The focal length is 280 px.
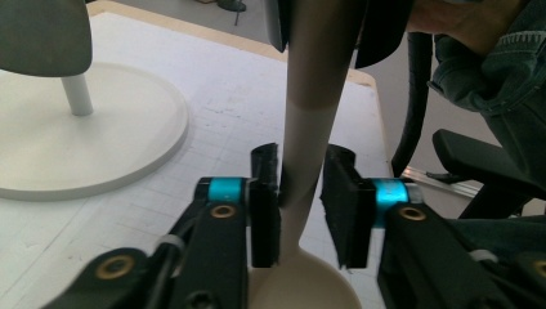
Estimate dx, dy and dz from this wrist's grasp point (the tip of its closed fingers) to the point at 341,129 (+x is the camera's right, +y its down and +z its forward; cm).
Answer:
(8.6, -4.0, 27.2)

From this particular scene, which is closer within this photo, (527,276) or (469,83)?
(527,276)

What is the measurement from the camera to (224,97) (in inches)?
14.90

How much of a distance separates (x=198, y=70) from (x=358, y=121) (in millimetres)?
248

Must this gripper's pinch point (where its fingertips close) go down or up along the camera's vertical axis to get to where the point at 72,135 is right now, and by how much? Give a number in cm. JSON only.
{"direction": "up", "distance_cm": 2.3}

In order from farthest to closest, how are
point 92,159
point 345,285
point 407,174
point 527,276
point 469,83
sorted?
point 407,174
point 92,159
point 469,83
point 345,285
point 527,276

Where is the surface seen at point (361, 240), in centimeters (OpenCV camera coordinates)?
(2.4, 2.3, 7.5)

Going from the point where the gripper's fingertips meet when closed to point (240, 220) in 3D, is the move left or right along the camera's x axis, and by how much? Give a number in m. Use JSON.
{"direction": "left", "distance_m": 0.018}

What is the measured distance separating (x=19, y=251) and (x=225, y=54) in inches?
14.90

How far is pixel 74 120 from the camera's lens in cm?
27.1

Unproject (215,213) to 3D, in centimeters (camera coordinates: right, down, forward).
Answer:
(-1.3, 1.4, 6.6)

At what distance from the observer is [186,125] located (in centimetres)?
30.3

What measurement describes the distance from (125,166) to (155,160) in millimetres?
25

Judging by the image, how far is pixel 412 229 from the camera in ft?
0.201

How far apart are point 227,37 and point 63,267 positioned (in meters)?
0.460

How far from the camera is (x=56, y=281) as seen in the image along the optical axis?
181 mm

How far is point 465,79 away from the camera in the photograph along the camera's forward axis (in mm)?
221

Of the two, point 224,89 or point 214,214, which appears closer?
point 214,214

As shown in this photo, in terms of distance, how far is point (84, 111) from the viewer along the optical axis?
275 millimetres

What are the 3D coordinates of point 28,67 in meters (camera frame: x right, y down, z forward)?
(-0.155, -0.055, 0.177)

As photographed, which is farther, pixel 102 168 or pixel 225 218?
pixel 102 168

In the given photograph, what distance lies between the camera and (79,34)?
174 mm

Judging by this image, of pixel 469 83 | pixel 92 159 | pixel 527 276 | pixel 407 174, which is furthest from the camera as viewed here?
pixel 407 174

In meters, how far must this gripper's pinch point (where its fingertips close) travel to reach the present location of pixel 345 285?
0.103

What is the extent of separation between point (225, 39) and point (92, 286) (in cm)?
54.0

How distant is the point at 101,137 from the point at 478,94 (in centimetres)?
33.0

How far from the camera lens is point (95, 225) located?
0.698ft
